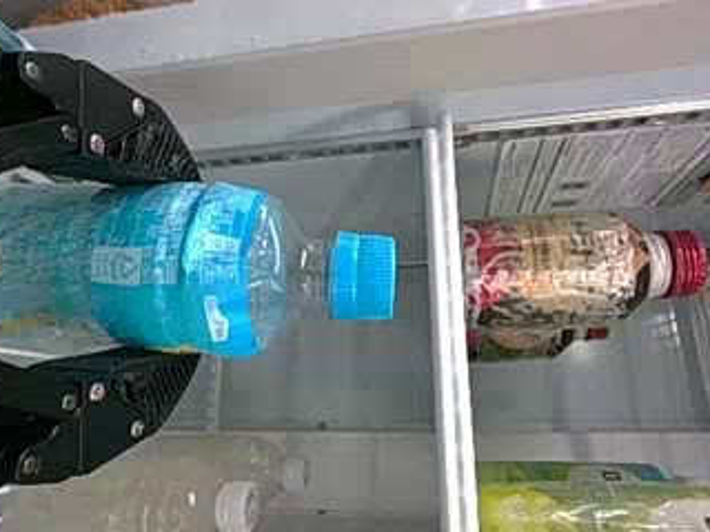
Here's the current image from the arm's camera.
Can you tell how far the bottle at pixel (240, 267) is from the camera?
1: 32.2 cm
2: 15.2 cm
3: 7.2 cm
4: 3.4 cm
2
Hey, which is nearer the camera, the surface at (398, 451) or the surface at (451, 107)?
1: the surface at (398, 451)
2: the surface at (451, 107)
2
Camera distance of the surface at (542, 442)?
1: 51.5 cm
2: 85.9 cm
1
